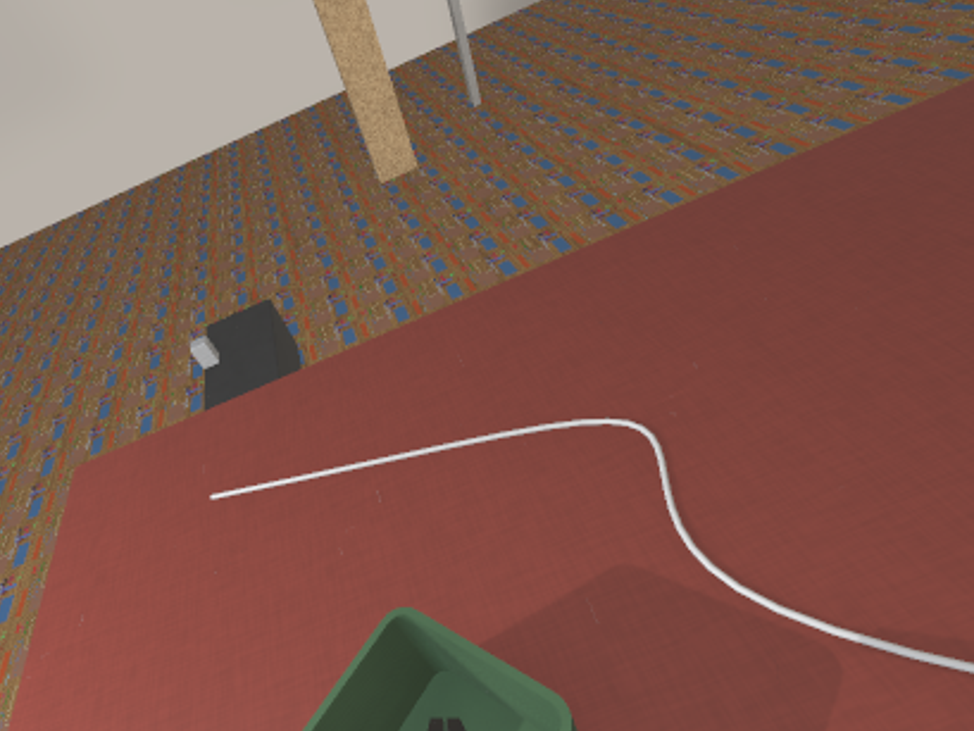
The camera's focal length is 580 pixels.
Prompt: How far left or right of the fingertips is the surface at (870,275) (cm)? A rough figure will do. Tell me briefly.
Response: From here, 27 cm right.

Prompt: How far left or right of the fingertips is the surface at (708,215) (cm)? A rough figure will do. Tell me briefly.
Response: From here, 22 cm right.

Prompt: How far left or right of the fingertips is the surface at (189,572) (cm)? A rough figure will do. Tell me briefly.
Response: From here, 15 cm left.

